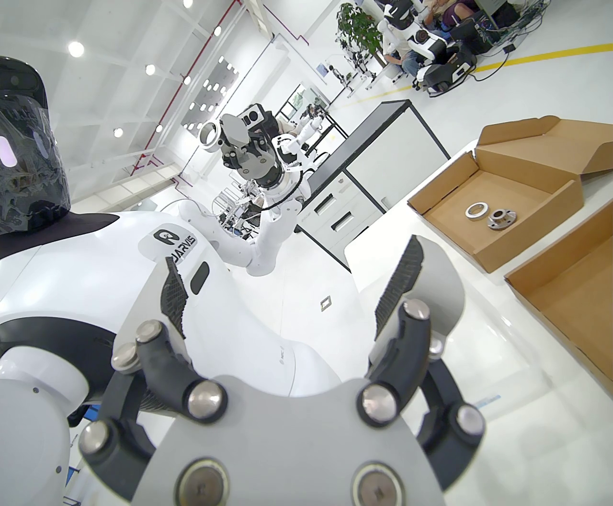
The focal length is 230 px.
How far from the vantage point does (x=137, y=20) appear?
3.24 meters

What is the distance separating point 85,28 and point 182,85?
7.107ft

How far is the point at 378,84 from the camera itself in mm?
4082

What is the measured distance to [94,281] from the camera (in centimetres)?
26.0

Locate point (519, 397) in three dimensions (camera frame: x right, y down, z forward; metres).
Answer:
(0.327, 0.215, 0.296)

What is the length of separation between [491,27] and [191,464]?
14.589 feet

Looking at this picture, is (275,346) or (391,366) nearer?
(391,366)

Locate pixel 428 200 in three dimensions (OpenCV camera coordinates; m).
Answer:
(0.410, -0.141, 0.680)

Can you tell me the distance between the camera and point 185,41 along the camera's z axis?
3967 mm

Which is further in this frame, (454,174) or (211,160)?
(211,160)

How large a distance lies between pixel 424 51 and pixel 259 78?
3445 millimetres

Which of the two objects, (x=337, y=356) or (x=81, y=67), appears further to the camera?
(x=81, y=67)

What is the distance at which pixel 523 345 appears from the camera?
1.077 feet

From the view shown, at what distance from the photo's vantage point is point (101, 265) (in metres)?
0.27

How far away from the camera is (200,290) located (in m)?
0.35

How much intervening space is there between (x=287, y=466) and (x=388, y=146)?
114.2 centimetres

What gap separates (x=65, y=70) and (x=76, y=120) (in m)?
0.78

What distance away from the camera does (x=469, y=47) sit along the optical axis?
2634 millimetres

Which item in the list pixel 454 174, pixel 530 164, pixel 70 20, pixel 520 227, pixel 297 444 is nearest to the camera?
pixel 297 444

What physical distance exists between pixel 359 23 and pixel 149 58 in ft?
11.76

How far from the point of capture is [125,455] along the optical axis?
0.167 ft

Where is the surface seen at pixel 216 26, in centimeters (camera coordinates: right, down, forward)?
(-148.1, -433.1, 426.1)

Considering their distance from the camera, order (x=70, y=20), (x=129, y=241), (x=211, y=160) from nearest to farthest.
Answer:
1. (x=129, y=241)
2. (x=70, y=20)
3. (x=211, y=160)
